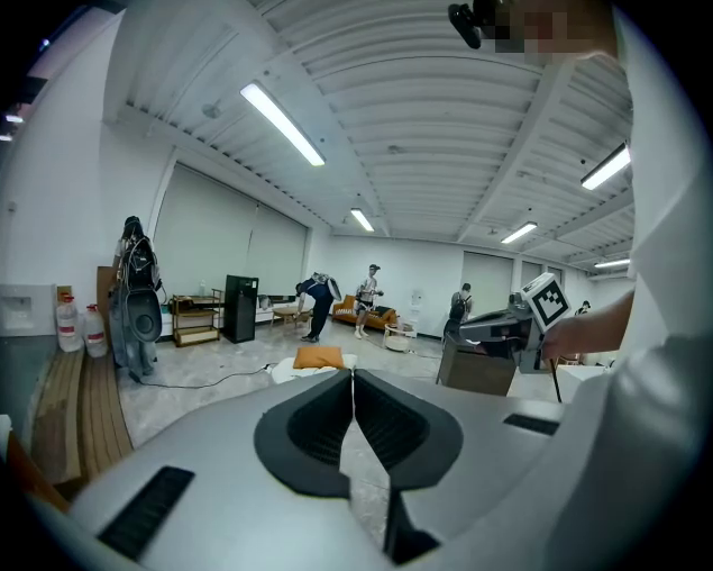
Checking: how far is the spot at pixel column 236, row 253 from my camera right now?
About 9.0ft from the camera.
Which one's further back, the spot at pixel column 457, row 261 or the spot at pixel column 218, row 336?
The spot at pixel column 457, row 261 is further.
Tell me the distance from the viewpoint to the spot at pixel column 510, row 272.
The depth is 13.1ft.
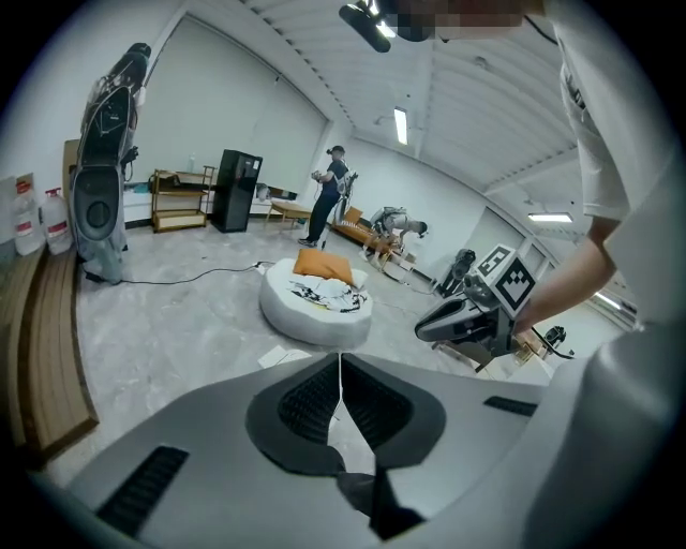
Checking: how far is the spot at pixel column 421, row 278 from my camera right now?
About 13.6ft from the camera.
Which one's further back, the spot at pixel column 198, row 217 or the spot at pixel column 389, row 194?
The spot at pixel column 389, row 194 is further.
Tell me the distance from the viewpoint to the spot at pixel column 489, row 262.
The depth is 0.7ft.
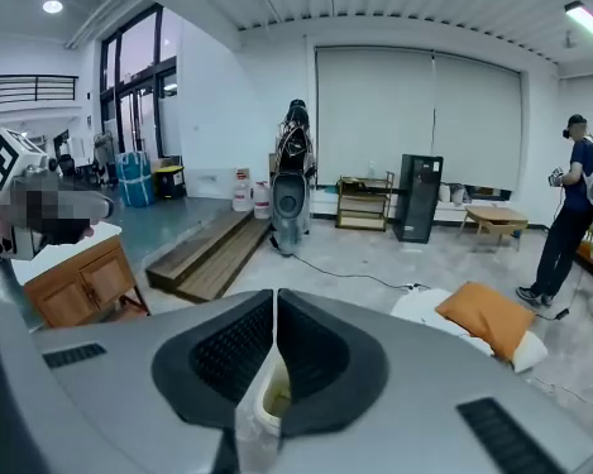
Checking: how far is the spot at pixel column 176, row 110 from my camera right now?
About 9.6ft from the camera.
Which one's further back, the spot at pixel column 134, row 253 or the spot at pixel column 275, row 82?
The spot at pixel column 275, row 82 is further.
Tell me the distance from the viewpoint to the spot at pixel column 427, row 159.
The depth is 5.9ft.
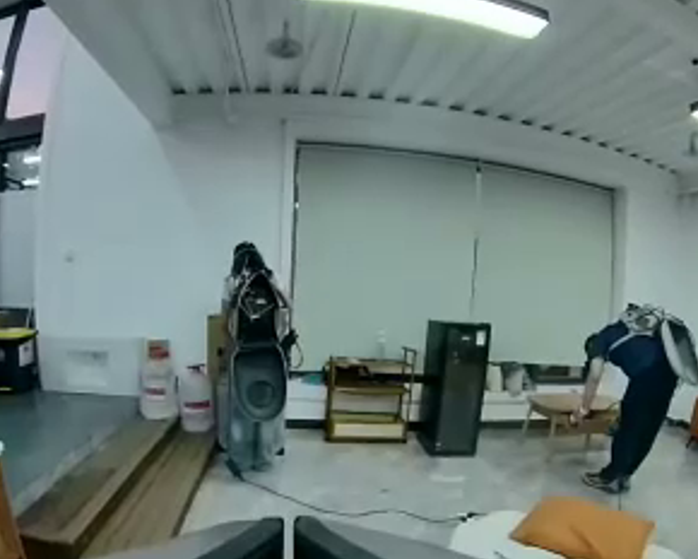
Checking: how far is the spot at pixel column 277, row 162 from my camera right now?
About 10.4ft from the camera.
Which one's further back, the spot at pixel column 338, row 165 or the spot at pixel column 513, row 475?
The spot at pixel column 338, row 165 is further.
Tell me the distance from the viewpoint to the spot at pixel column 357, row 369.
The depth is 10.4ft.
